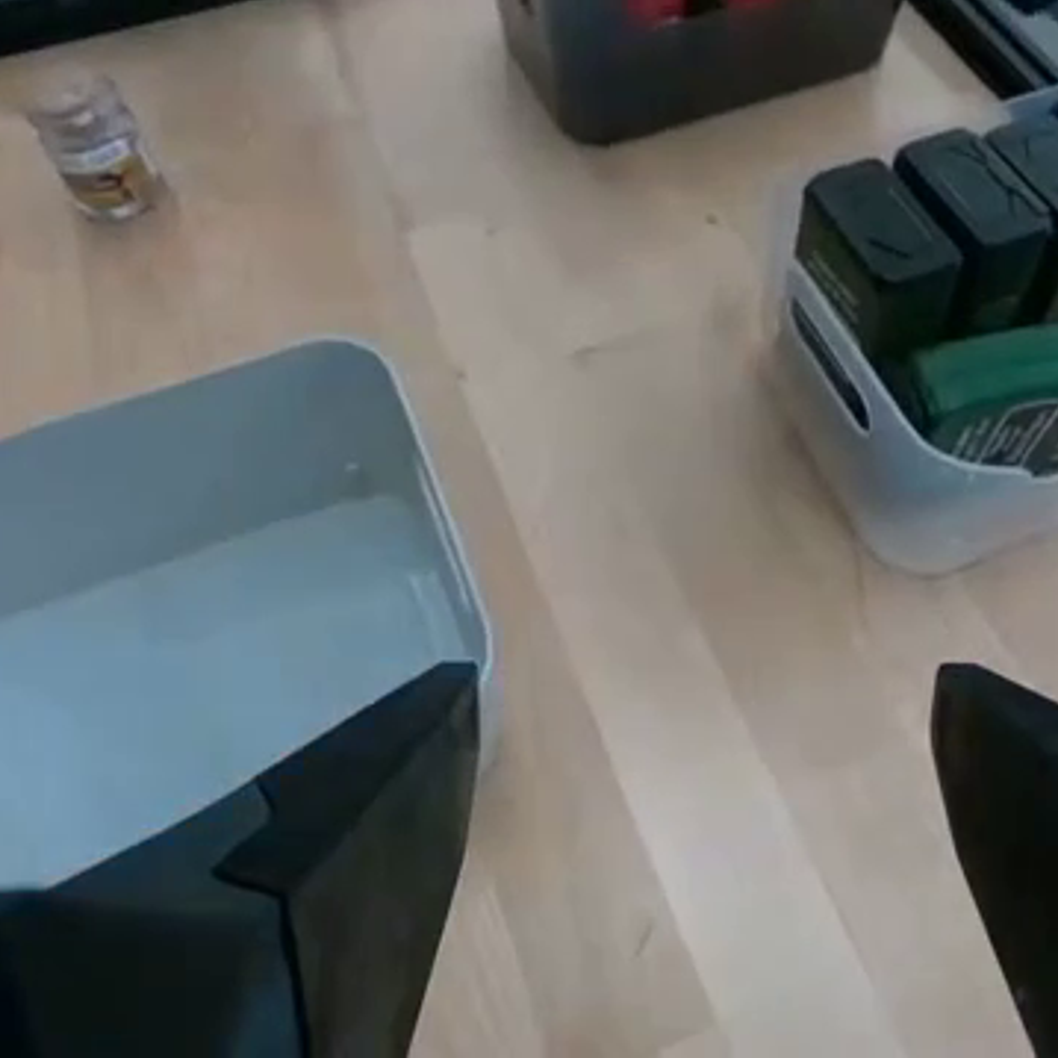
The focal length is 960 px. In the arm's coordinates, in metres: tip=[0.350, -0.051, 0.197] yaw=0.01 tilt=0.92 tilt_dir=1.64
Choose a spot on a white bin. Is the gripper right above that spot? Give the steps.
White bin: at (81, 449)
Where the gripper would land: (703, 955)
Offset right in the picture ≈ -0.188 m
Offset up in the picture ≈ 0.134 m
Picture right, in the arm's axes = (cos(yaw), sin(yaw)) = (cos(0.01), sin(0.01)) = (1.000, 0.010)
Picture up, in the arm's axes = (-sin(yaw), cos(yaw)) = (-0.010, 1.000)
Move = offset right × picture right + offset up × picture up = -0.188 × (1.000, 0.010) + 0.134 × (-0.010, 1.000) = (-0.189, 0.132) m
Target = tip + move = (0.350, -0.051) + (-0.189, 0.132) = (0.161, 0.081) m
Distance to move = √((-0.189)² + 0.132²) = 0.231 m
Lined up (within 0.02 m)? 0.231 ≥ 0.02, so no
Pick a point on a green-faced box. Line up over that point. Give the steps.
Green-faced box: at (1024, 396)
Where the gripper would land: (703, 955)
Offset right in the picture ≈ 0.111 m
Offset up in the picture ≈ 0.159 m
Picture right, in the arm's axes = (cos(yaw), sin(yaw)) = (cos(0.01), sin(0.01)) = (1.000, 0.010)
Picture up, in the arm's axes = (-sin(yaw), cos(yaw)) = (-0.010, 1.000)
Move = offset right × picture right + offset up × picture up = 0.111 × (1.000, 0.010) + 0.159 × (-0.010, 1.000) = (0.109, 0.160) m
Target = tip + move = (0.350, -0.051) + (0.109, 0.160) = (0.459, 0.109) m
Distance to move = √(0.109² + 0.160²) = 0.194 m
Lined up before moving (within 0.02 m)? 0.194 ≥ 0.02, so no
